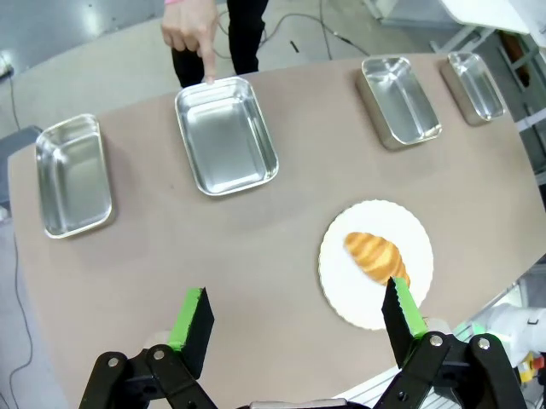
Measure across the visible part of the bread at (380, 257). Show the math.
True size ≈ 6.9 cm
Edges: (365, 273), (394, 244)
Apparent size = √((394 − 365)² + (273 − 244)²) = 41 px
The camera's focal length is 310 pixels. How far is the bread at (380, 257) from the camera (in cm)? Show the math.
Distance = focal length × true size ÷ apparent size = 310 × 6.9 ÷ 41 = 52.2 cm
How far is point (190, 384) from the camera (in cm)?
7.8
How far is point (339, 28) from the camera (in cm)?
181.9
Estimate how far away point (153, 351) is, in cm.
9.2
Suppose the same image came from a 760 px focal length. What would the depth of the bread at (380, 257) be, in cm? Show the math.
Distance = focal length × true size ÷ apparent size = 760 × 6.9 ÷ 41 = 127.9 cm
